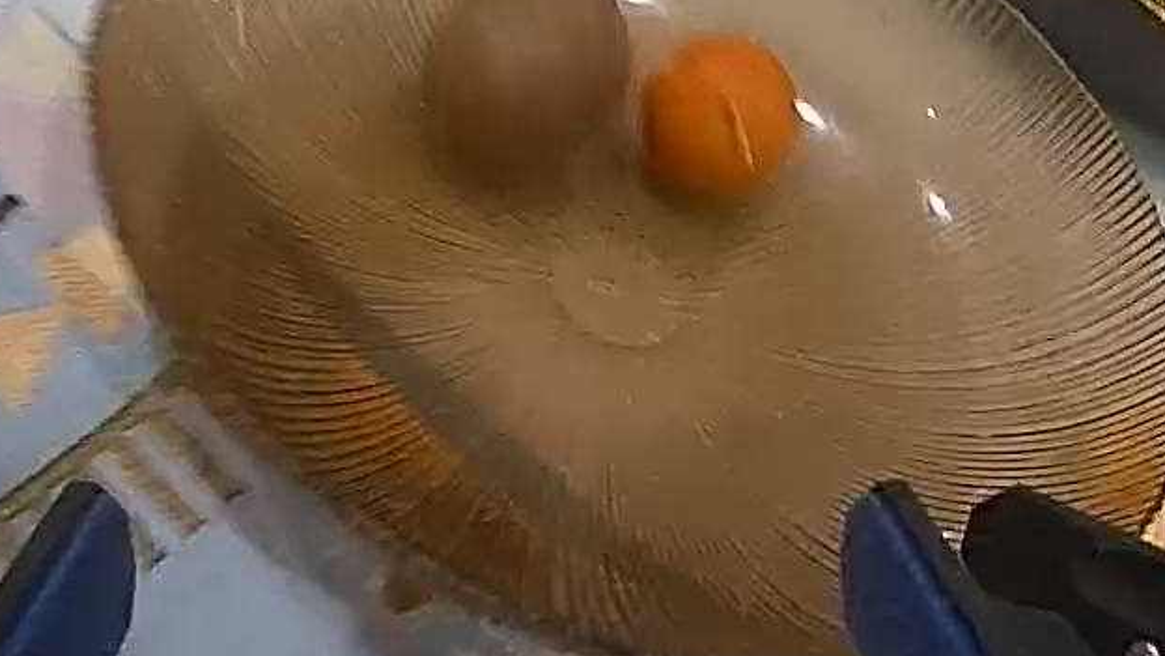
Query: Cutting a strip off one side of this photo to lose the orange located at (719,111) but keep the brown kiwi-like fruit located at (529,73), which side should I cut, right or left?
Result: right
Query: Measured horizontally, which is nearer the left border of the photo: the orange located at (719,111) or the brown kiwi-like fruit located at (529,73)?
Result: the brown kiwi-like fruit
